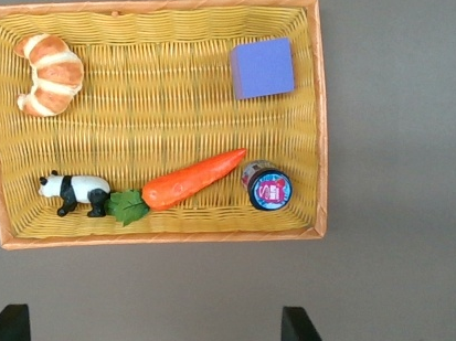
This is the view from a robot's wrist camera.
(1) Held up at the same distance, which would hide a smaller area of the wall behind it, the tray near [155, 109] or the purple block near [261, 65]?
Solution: the purple block
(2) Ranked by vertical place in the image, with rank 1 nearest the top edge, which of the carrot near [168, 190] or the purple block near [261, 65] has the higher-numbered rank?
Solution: the carrot
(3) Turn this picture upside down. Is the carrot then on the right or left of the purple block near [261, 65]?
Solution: right
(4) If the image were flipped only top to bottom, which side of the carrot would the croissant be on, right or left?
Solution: left
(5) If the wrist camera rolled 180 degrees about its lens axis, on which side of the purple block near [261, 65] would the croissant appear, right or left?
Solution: right
